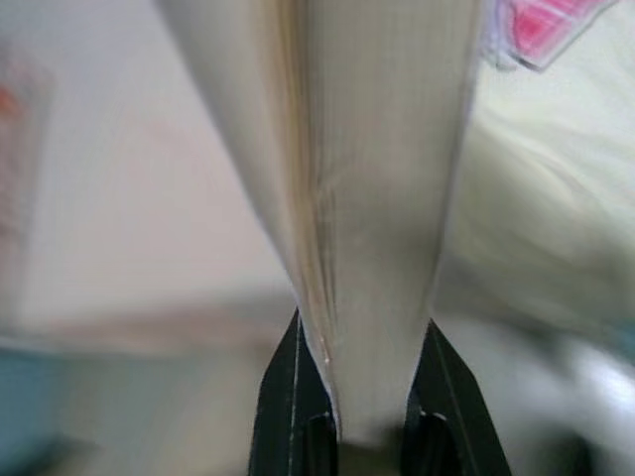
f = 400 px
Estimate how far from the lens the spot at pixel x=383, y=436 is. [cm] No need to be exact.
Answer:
7 centimetres from the camera.
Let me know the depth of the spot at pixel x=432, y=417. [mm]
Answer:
Depth: 67 millimetres.
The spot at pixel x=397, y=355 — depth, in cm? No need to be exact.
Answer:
The spot at pixel x=397, y=355 sits about 7 centimetres away.
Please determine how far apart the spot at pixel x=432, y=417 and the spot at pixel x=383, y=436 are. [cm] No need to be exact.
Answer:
Approximately 1 centimetre.
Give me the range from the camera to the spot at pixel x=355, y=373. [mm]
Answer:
Around 71 millimetres.
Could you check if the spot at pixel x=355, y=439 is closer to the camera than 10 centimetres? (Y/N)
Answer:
Y.
